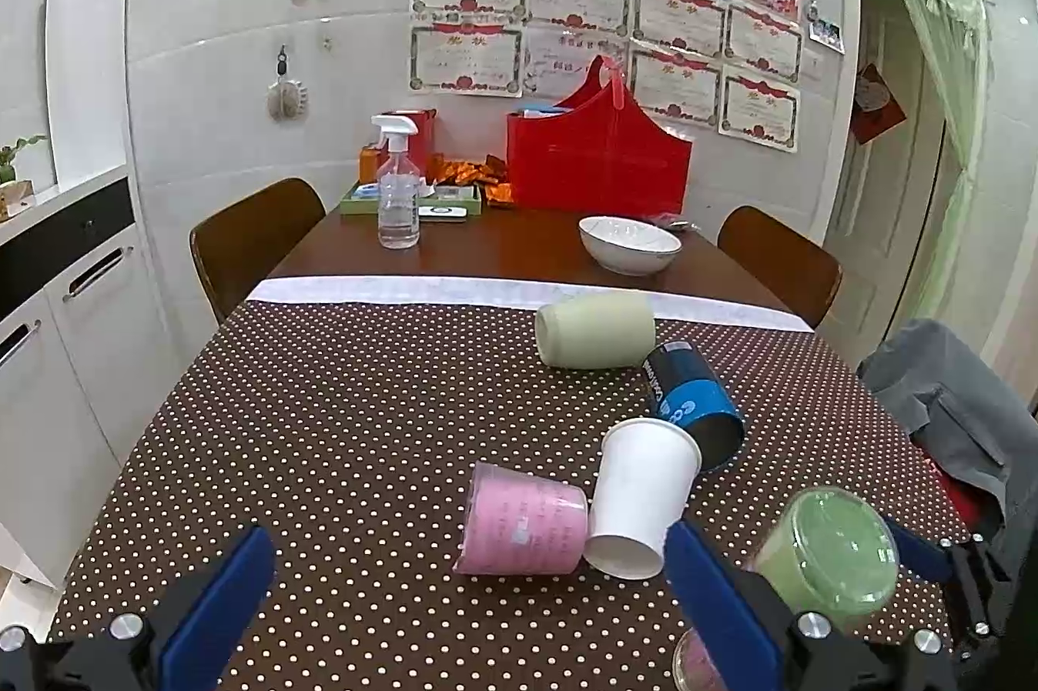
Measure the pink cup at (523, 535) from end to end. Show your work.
Actual size ≈ 6.0 cm
Edge pixels: (515, 575), (536, 476)
Size in the image = √((536 − 515)² + (575 − 476)²) = 101 px
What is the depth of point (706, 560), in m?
0.09
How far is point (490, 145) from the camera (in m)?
1.08
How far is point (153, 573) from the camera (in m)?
0.26
